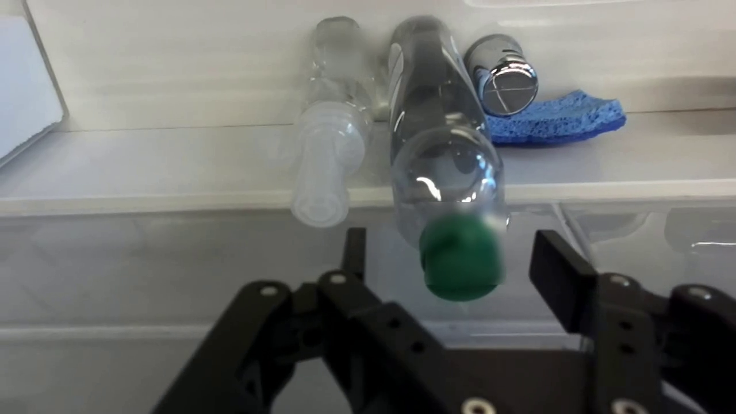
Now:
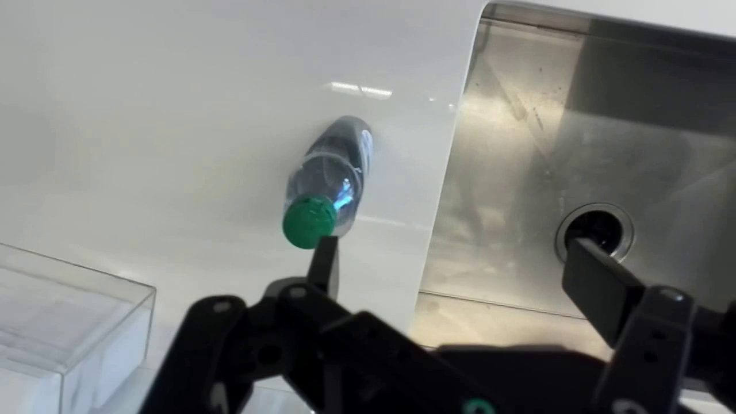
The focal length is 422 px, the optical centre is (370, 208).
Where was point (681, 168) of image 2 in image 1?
out of view
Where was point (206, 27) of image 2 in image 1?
out of view
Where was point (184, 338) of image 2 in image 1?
on the gripper
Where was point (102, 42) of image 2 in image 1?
out of view
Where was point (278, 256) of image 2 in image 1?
out of view
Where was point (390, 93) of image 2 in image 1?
out of view
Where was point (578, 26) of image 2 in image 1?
out of view
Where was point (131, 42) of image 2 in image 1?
out of view
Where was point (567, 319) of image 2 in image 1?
out of view
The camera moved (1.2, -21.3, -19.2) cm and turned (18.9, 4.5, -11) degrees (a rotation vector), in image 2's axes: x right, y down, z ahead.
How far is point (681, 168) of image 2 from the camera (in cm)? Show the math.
Match in image 1: out of view, so can't triangulate
Depth ≈ 62.1 cm
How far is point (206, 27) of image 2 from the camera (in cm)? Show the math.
Match in image 1: out of view, so can't triangulate
Depth ≈ 42.0 cm
